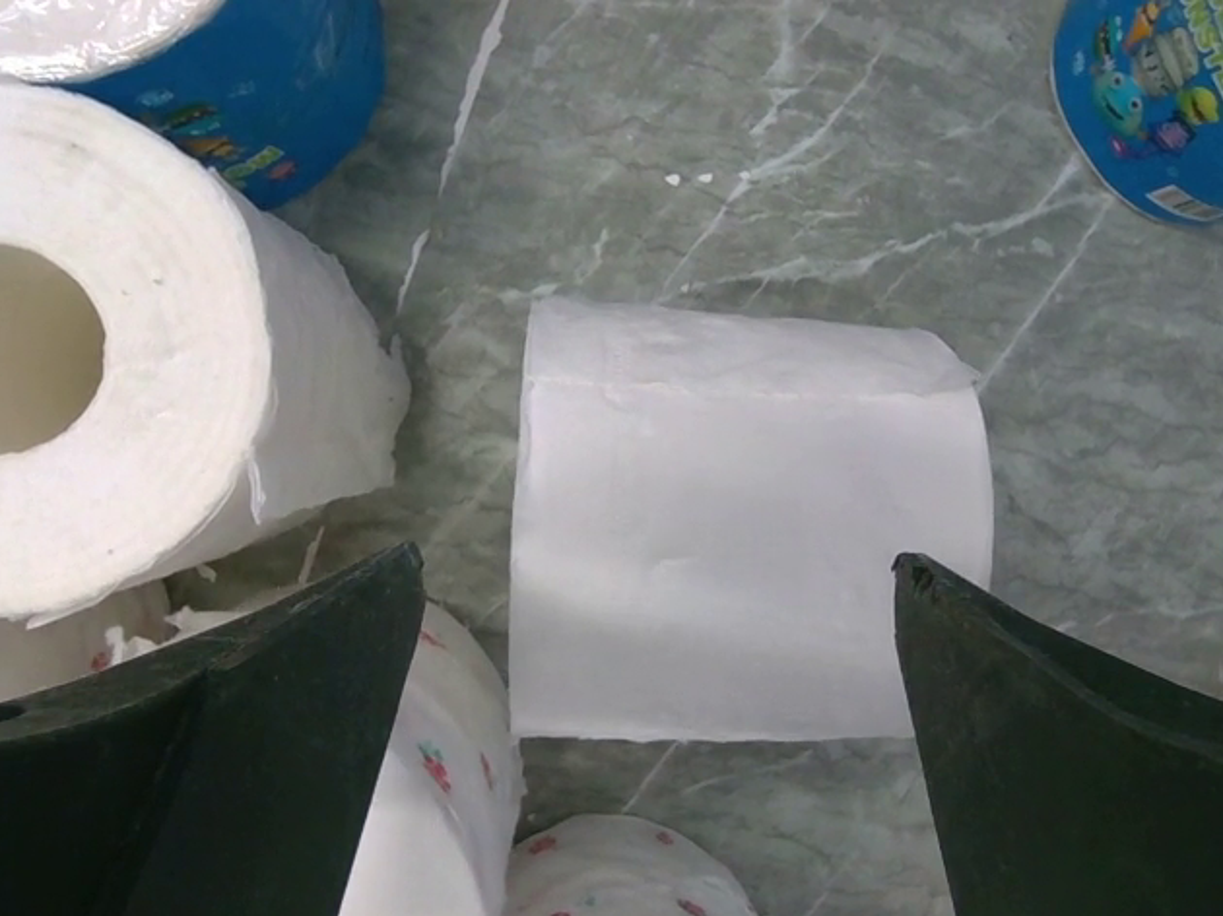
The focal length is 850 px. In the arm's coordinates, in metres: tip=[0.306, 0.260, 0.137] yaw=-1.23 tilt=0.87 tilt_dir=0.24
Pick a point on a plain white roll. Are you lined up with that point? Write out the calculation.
Plain white roll: pixel (70, 276)
Where the gripper would land if lowered straight down: (644, 555)
Gap right in the image ≈ -0.110 m
Gap up in the image ≈ 0.055 m
Image right, in the arm's axes = (cos(yaw), sin(yaw)) = (cos(-1.23), sin(-1.23)) = (0.334, -0.942)
Image up, in the arm's axes = (-sin(yaw), cos(yaw)) = (0.942, 0.334)
Move = gap right * image right + gap up * image up = -0.110 * (0.334, -0.942) + 0.055 * (0.942, 0.334) = (0.015, 0.122) m
Goal = tip + move = (0.306, 0.260) + (0.015, 0.122) = (0.321, 0.382) m
Length of the move = sqrt(0.015^2 + 0.122^2) = 0.123 m
Lined up (within 0.02 m)? 0.123 >= 0.02, so no
